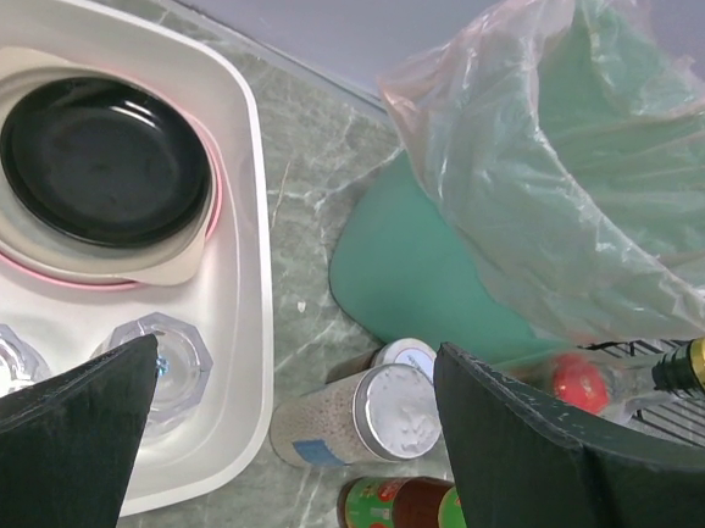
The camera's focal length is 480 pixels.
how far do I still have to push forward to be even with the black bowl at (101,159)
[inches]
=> About 9 in along the axis.
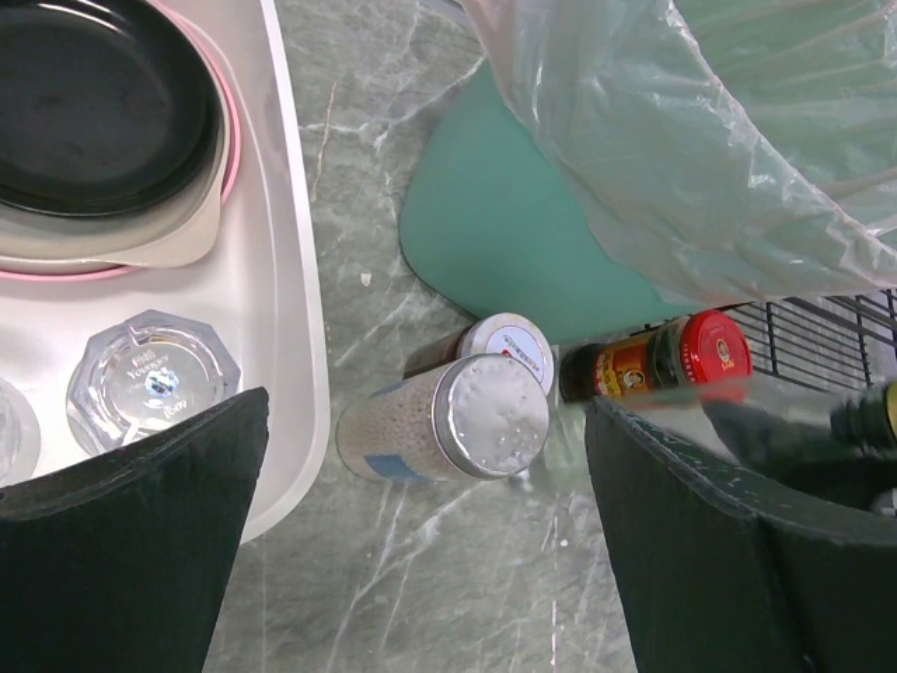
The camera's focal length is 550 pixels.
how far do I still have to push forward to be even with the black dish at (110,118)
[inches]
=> About 8 in along the axis.
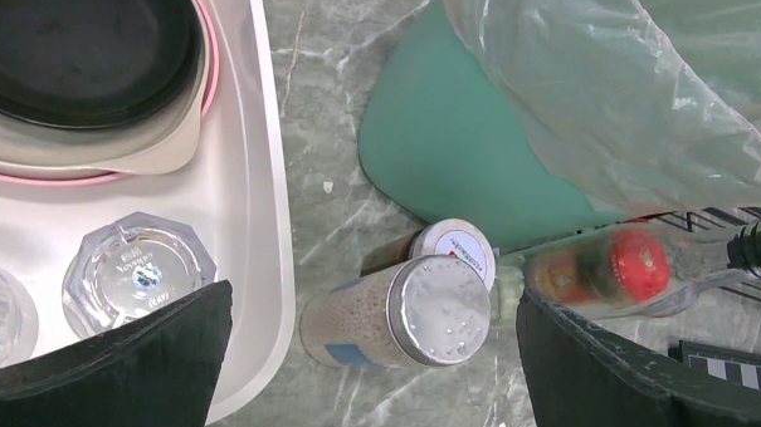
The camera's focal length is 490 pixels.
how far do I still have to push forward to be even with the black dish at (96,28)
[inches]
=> About 9 in along the axis.
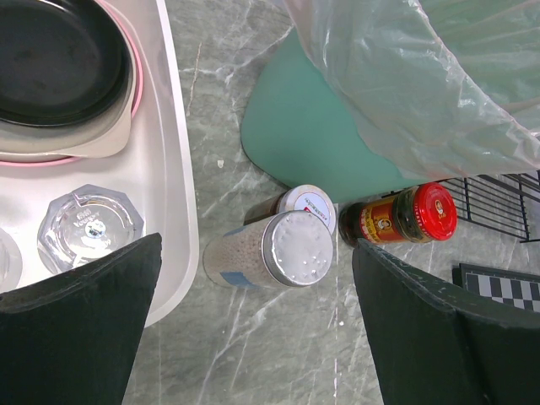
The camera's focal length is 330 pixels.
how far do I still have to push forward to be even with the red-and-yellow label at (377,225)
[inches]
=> About 6 in along the axis.
